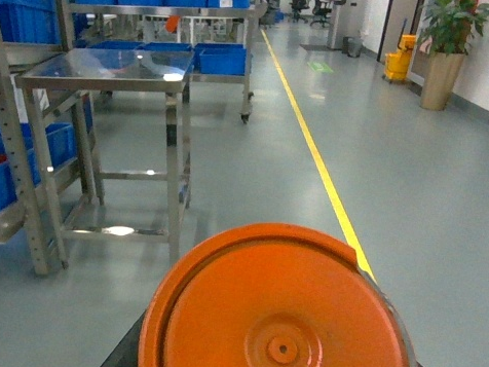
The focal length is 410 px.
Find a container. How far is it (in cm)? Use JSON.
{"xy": [272, 344], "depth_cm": 6.8}
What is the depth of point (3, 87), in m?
1.28
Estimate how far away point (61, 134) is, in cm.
201.3
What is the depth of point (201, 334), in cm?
6.8
